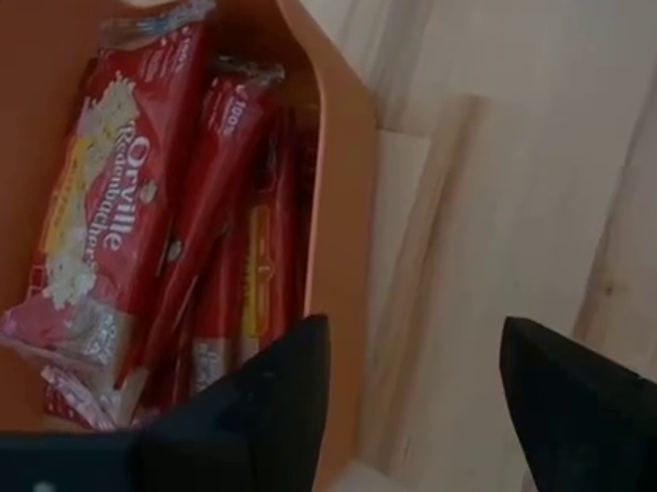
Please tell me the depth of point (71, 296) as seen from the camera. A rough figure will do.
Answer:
23 centimeters
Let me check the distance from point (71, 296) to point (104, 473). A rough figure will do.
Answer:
22 centimeters
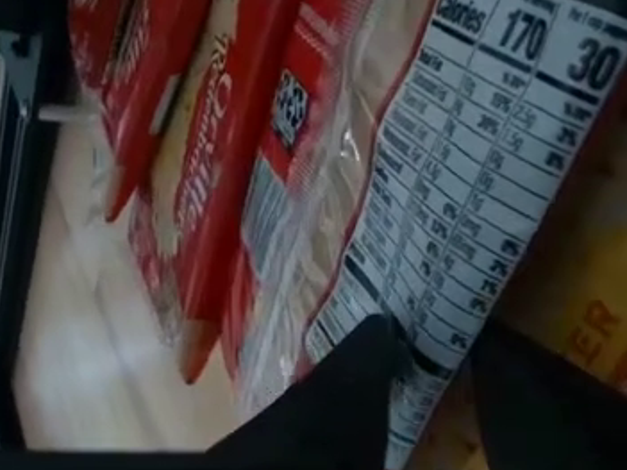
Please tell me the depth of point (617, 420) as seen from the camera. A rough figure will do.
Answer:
6 centimeters
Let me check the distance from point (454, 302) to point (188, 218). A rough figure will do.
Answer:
13 centimeters
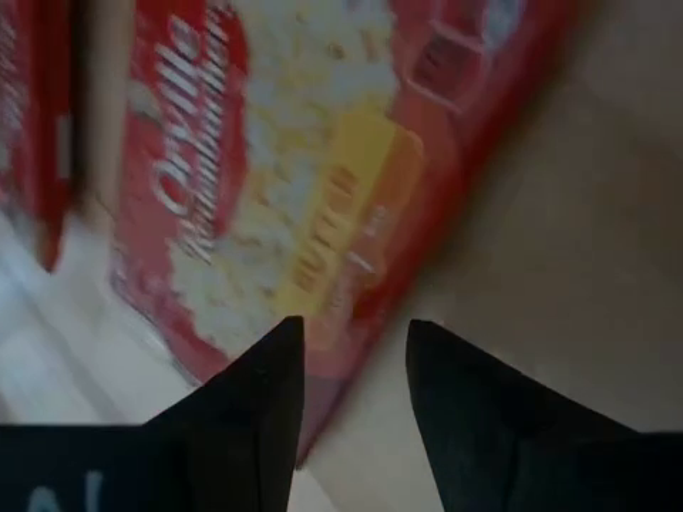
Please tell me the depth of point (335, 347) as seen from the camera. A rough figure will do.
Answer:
12 centimeters
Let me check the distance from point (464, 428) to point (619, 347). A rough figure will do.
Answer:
4 centimeters
